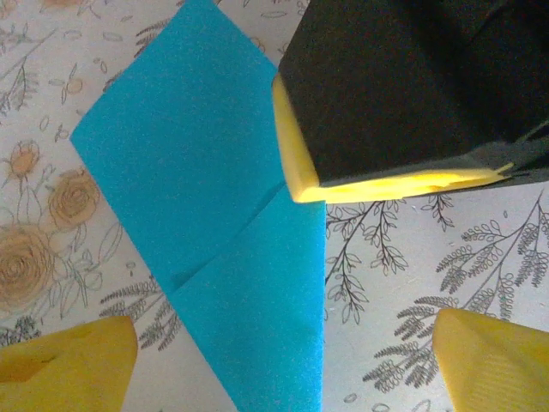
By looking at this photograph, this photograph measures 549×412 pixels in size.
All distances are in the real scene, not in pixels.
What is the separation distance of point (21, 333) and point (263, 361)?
0.381 ft

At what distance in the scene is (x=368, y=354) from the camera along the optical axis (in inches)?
5.38

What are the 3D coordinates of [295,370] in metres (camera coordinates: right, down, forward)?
(0.007, 0.060, 0.122)

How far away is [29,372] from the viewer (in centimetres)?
7.2

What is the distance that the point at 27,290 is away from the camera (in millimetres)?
157

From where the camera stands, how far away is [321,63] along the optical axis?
0.076 meters

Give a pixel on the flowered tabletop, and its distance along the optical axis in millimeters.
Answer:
(402, 257), 144 millimeters

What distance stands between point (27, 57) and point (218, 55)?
12.0 cm

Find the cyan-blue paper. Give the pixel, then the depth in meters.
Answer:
(206, 215), 0.146 meters

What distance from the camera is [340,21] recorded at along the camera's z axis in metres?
0.071

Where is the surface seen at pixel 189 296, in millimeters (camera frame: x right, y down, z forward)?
(-37, 38, 140)

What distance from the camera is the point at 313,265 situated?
0.120 metres

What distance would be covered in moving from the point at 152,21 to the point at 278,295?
166 millimetres

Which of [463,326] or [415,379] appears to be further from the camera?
[415,379]

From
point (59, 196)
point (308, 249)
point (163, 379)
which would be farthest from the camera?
point (59, 196)

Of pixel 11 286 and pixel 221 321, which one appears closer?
pixel 221 321

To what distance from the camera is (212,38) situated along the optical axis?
15.8 cm

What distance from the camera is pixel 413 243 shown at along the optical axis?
5.71 inches

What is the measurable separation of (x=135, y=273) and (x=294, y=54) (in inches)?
4.77
